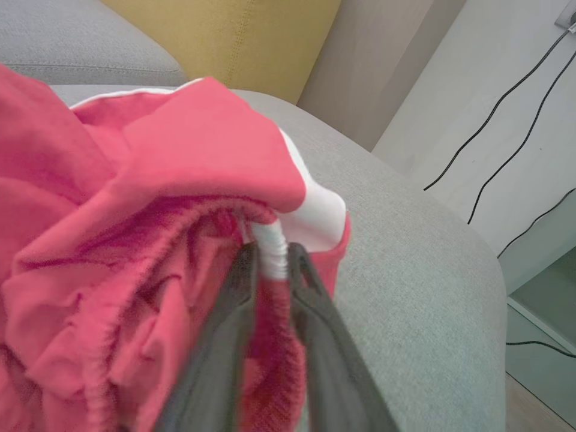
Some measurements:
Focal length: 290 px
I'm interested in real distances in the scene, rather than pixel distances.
For the log: distance between the point at [498, 51] and the point at [468, 25]? Answer: ~10.5 cm
Give an estimate of the distance between the point at [512, 45] and the point at [411, 381]. Answer: ~92.9 cm
What's the range from the camera to the point at [498, 51]? Answer: ~78.3 cm
